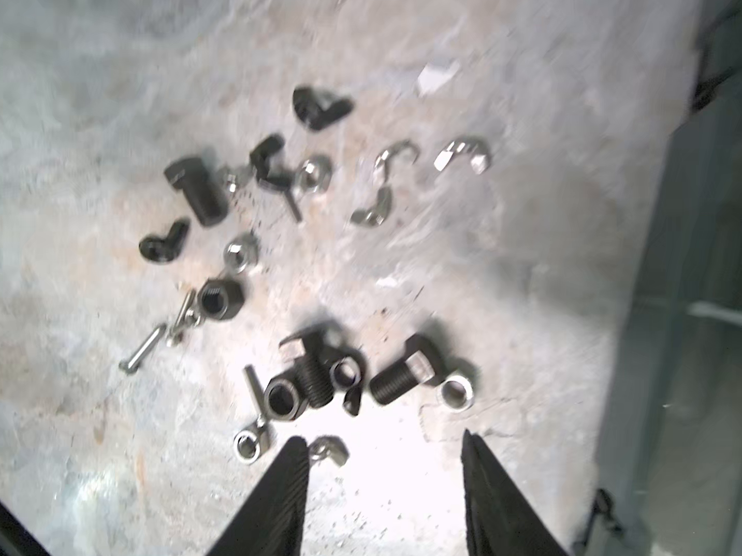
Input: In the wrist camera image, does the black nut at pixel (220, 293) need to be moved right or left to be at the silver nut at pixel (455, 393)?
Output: right
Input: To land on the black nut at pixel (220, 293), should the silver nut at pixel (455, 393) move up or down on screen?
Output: up
